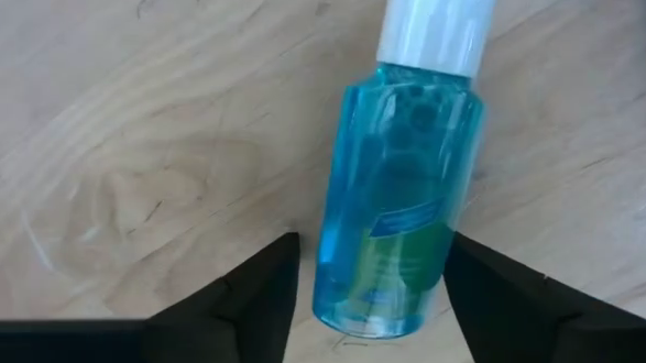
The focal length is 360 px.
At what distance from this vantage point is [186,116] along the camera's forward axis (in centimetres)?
8.4

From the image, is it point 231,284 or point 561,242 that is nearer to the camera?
point 231,284

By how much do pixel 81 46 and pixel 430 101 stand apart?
76 mm

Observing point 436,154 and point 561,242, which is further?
point 561,242

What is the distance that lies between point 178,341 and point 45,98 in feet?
0.240

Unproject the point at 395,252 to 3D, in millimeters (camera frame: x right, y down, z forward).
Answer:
(16, 15, 76)

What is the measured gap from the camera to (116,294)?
0.333 feet

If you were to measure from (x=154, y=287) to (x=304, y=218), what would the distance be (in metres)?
0.048

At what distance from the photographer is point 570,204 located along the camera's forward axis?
90mm

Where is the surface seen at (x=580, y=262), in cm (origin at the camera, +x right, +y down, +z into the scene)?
(7.2, 2.3, 9.6)

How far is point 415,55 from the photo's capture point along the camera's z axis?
6.8cm

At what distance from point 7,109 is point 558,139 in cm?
13.1

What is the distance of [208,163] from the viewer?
8.8cm

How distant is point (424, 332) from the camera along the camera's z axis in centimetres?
10.4

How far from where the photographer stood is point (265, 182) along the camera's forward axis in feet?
0.294

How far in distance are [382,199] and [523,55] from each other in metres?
0.046

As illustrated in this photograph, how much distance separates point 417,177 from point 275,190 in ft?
0.119

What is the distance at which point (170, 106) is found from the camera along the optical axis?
84mm

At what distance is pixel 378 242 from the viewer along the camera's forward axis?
75 millimetres

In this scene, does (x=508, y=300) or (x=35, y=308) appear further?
(x=35, y=308)

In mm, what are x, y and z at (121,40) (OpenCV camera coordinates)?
(-44, -31, 79)
